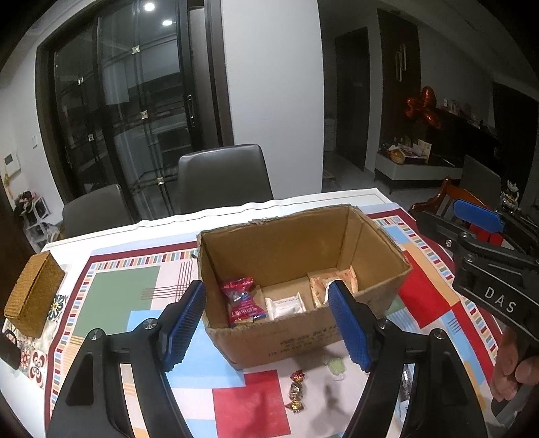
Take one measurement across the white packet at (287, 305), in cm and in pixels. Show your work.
Real span: about 5.7 cm
Opposite edges: (266, 309), (303, 303)
Span in pixels = sqrt((303 - 266)^2 + (309 - 303)^2) = 37 px
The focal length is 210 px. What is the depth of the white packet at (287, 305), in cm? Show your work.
Depth = focal length * real span / span in pixels = 210 * 5.7 / 37 = 32.4 cm
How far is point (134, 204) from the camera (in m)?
1.42
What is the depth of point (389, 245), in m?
0.23
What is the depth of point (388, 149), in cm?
187.4
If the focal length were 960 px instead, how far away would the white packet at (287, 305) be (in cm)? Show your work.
Depth = focal length * real span / span in pixels = 960 * 5.7 / 37 = 147.9 cm
